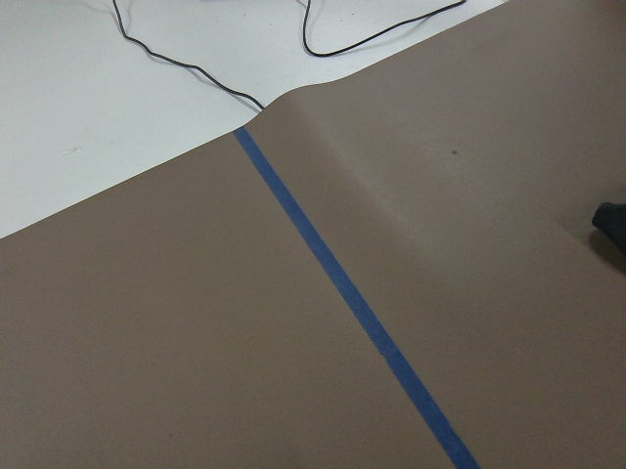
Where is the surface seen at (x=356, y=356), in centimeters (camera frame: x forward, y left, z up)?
(25.4, -2.4, -6.6)

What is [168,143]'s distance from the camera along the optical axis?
51.1 centimetres

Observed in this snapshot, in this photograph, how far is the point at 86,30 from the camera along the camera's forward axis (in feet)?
2.16

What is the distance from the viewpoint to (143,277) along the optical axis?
0.30 m

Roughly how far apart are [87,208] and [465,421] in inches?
11.35

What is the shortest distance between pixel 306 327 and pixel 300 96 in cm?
19.6

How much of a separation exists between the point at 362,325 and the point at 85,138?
0.43 m

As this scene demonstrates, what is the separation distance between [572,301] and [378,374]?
11.7 centimetres

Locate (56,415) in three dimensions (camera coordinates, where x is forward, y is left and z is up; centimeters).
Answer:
(25.6, 14.5, -10.1)

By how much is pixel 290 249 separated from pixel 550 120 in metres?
0.21

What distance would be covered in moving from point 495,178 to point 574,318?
0.343 feet

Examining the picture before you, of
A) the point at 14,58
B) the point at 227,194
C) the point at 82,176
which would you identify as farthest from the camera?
the point at 14,58

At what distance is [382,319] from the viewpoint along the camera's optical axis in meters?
0.26

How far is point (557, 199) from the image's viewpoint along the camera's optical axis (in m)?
0.29

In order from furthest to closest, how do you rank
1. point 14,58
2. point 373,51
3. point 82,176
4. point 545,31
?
1. point 14,58
2. point 373,51
3. point 82,176
4. point 545,31

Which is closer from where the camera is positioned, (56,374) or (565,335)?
(565,335)

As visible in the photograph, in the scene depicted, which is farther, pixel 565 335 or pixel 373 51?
pixel 373 51

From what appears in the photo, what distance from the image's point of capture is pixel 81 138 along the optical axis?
20.94 inches

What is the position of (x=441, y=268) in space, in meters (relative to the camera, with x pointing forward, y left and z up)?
(0.277, -0.078, -0.019)

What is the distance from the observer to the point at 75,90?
584 millimetres

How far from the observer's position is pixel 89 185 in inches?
19.26

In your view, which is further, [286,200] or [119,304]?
[286,200]

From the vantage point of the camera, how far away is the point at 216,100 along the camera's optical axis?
1.785 feet
